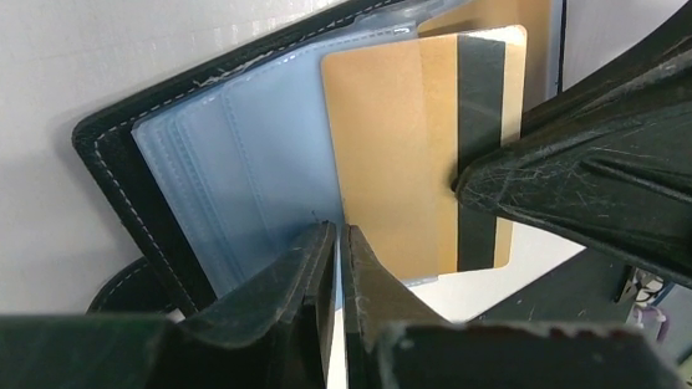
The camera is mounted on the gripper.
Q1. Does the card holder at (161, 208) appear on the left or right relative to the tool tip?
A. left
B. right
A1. A. left

